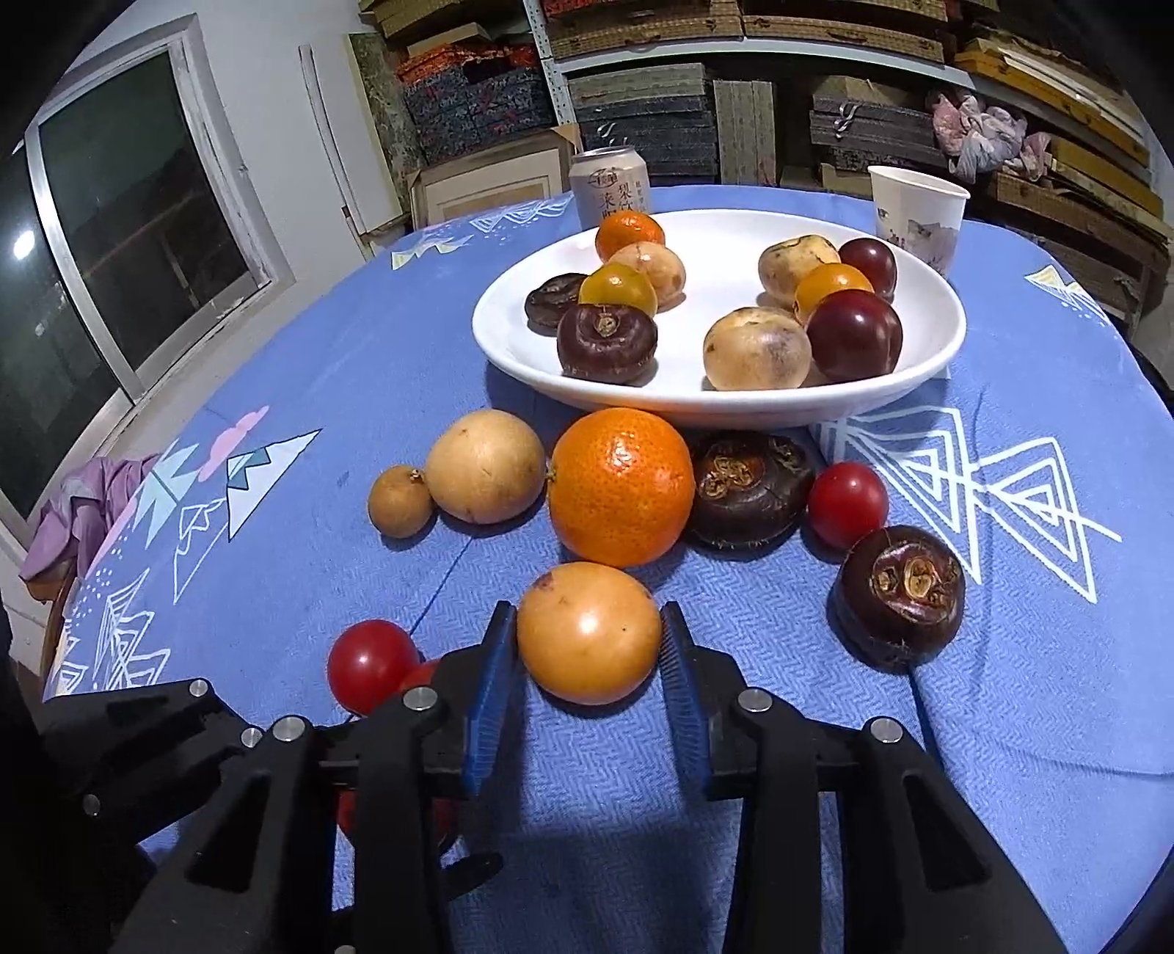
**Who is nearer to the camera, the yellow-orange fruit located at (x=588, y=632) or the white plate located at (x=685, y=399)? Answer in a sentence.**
Between the white plate located at (x=685, y=399) and the yellow-orange fruit located at (x=588, y=632), the nearer to the camera turns out to be the yellow-orange fruit.

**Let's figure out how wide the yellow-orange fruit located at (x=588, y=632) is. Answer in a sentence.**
The physical width of the yellow-orange fruit located at (x=588, y=632) comes out to 0.04 m.

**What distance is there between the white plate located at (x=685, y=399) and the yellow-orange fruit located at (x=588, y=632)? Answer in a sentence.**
The yellow-orange fruit located at (x=588, y=632) lies at a distance from the white plate located at (x=685, y=399) of about 0.07 m.

